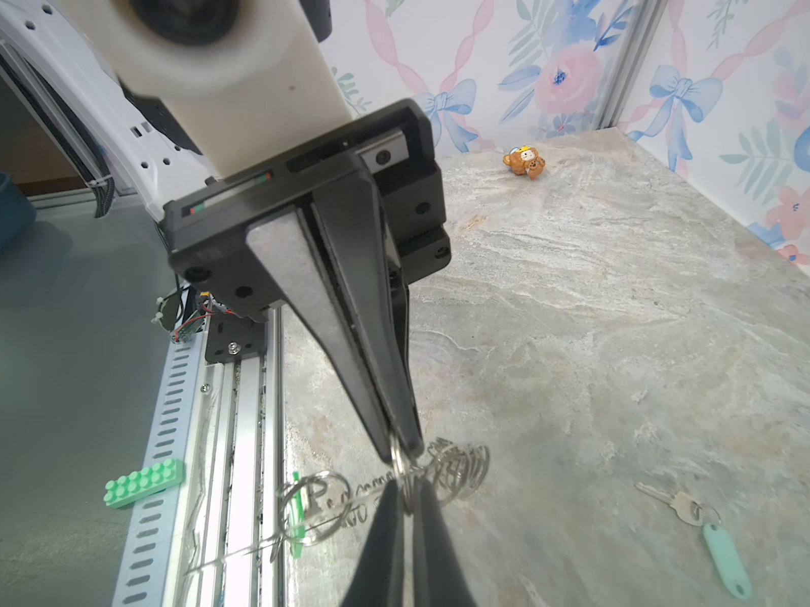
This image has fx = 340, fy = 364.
Hit the silver key at (682, 502) from its left side, as seen in the image: would it move toward the picture's middle?
(a) yes
(b) no
Answer:
(b) no
In this photo, which edge of the silver key at (682, 502) faces toward the green brick at (145, 481): right or left?
(a) right
(b) left
Answer:
(b) left
Which side edge of the image is the green brick at (145, 481) close to, right or left?
(a) left
(b) right
Answer:
(a) left
